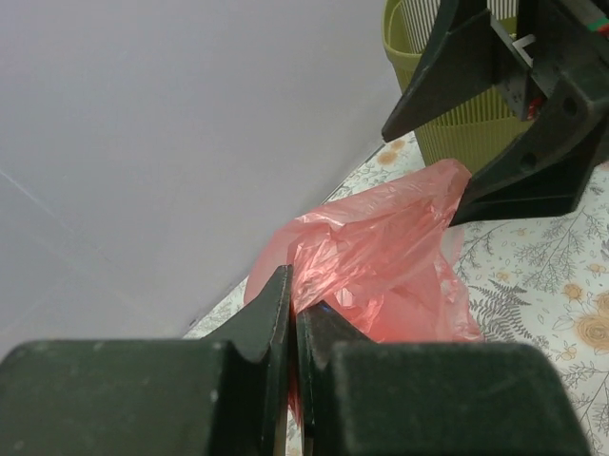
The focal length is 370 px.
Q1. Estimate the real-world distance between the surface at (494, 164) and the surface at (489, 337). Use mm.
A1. Looks like 366 millimetres.

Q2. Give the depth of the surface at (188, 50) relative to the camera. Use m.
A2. 0.515 metres.

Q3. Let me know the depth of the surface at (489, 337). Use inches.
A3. Estimated at 18.6 inches.

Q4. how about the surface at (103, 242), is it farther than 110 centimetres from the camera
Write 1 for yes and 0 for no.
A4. 0

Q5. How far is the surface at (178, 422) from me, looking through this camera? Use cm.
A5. Around 3.3 centimetres.

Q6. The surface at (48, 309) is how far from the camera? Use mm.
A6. It's 527 millimetres away.

